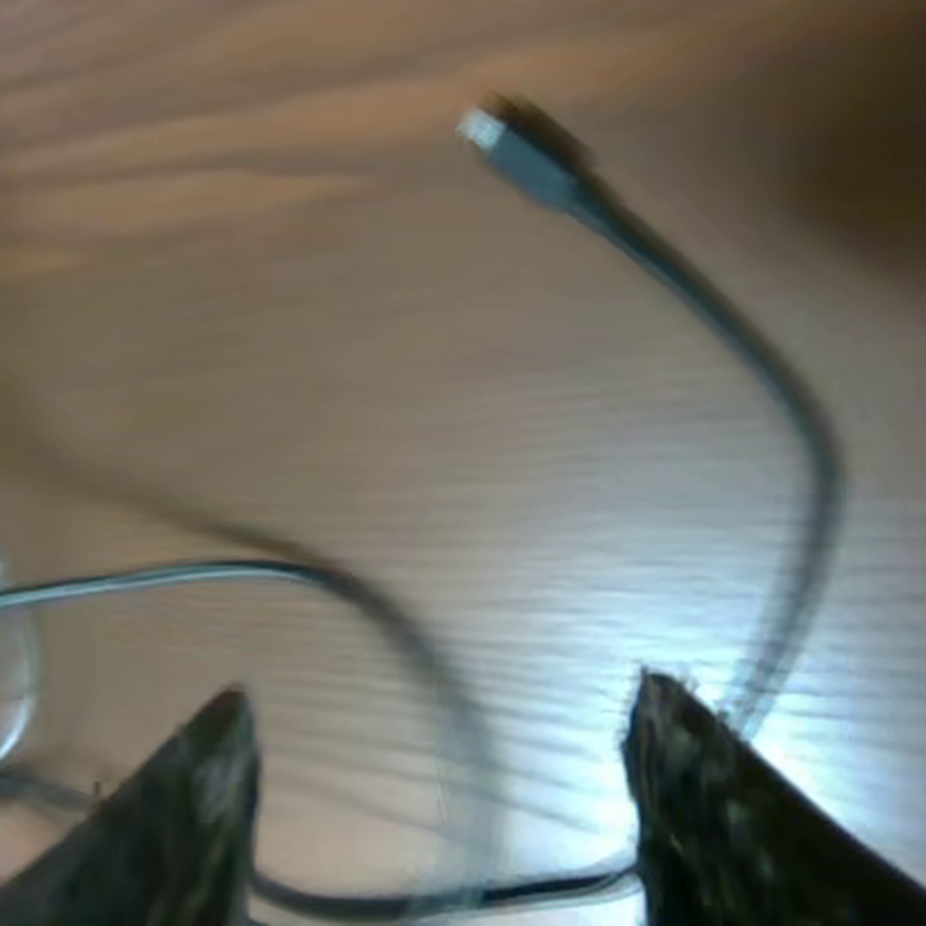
Question: How long is a straight line from the fingertips to the plug at [510, 142]? (in centimeters)
Answer: 13.7cm

